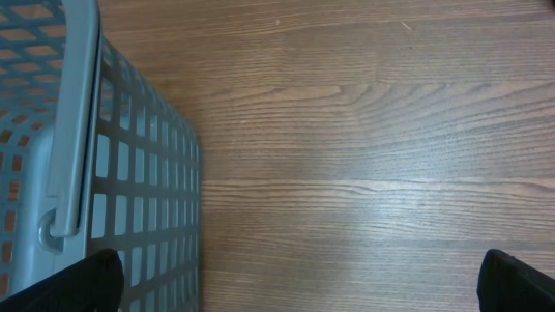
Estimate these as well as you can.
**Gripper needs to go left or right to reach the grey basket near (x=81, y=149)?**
left

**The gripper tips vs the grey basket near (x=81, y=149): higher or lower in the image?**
lower

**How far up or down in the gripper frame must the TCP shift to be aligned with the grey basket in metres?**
up: 0.003

